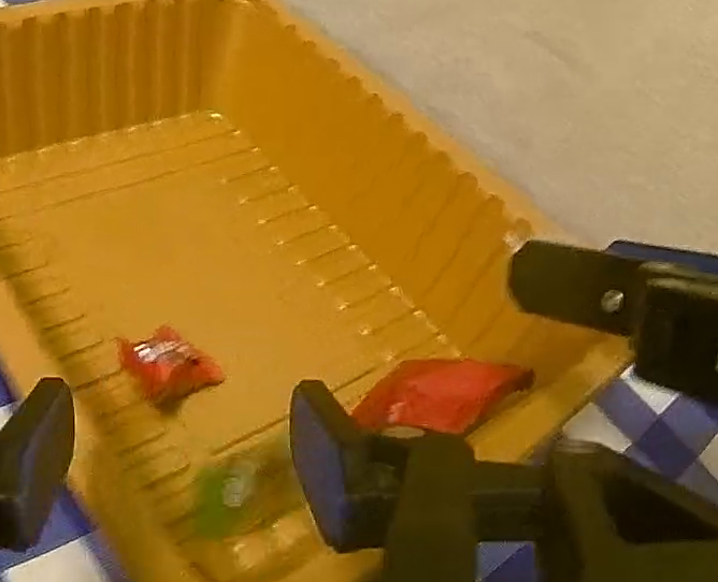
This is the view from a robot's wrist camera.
<question>Is it the point at [694, 436] or the point at [471, 374] that's closer to the camera?</question>
<answer>point at [471, 374]</answer>
<question>I'd like the distance from the camera to the point at [367, 264]. Answer in centimeters. Just the number.</question>
<answer>37.1</answer>
<question>Find the distance between the point at [644, 189] and the camera. Answer in centimeters. Just the number.</question>
<answer>38.9</answer>
<question>In three-dimensional space, how far apart are the point at [471, 374] and the point at [367, 264]? Answer in centimeters. Just the number.</question>
<answer>10.6</answer>
<question>distance from camera to the point at [620, 428]? Answer in centimeters. Just the number.</question>
<answer>35.2</answer>
